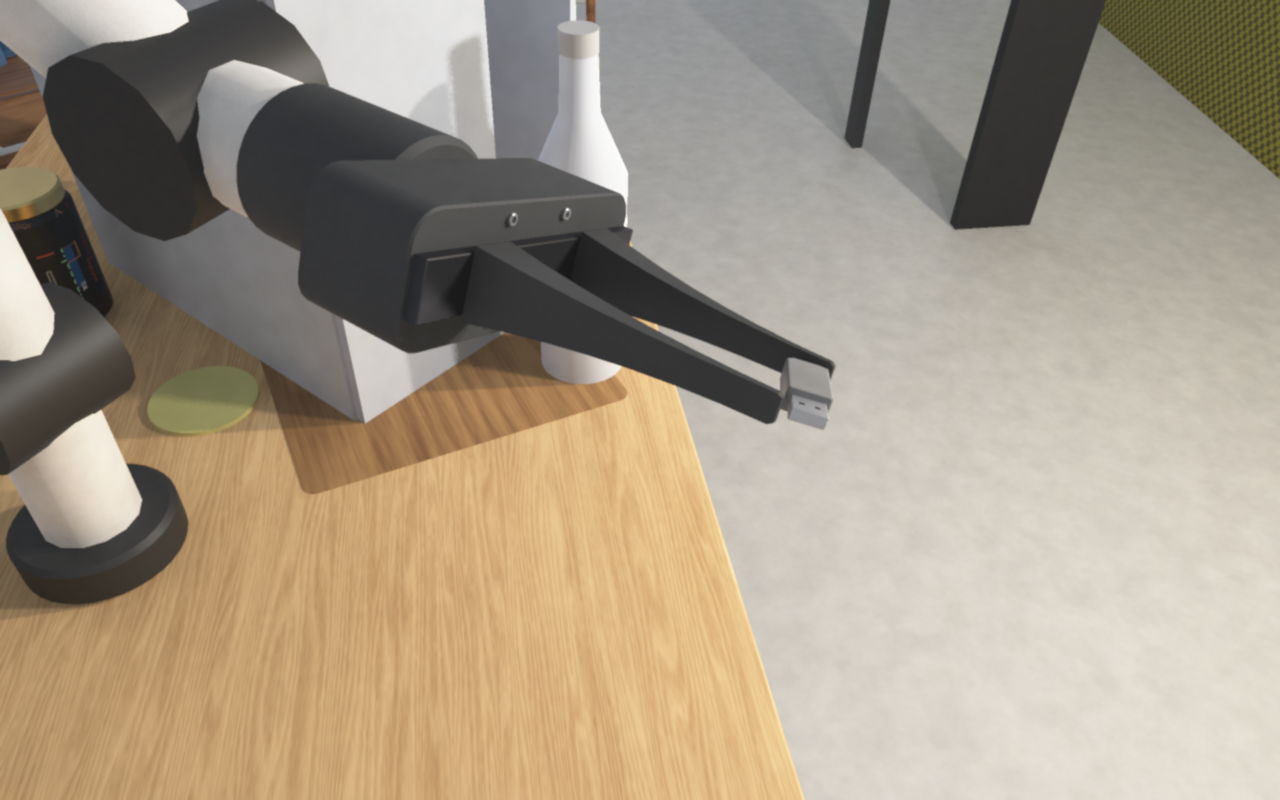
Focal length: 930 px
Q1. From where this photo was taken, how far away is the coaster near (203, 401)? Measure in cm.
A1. 79.8 cm

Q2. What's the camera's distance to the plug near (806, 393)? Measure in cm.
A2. 30.2 cm

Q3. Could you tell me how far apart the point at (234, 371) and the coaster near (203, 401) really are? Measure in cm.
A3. 4.4 cm

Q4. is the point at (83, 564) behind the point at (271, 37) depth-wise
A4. yes

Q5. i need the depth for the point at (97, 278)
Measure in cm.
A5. 86.9 cm

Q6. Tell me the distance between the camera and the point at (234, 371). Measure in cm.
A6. 83.0 cm

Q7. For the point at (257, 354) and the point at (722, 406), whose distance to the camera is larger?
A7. the point at (722, 406)

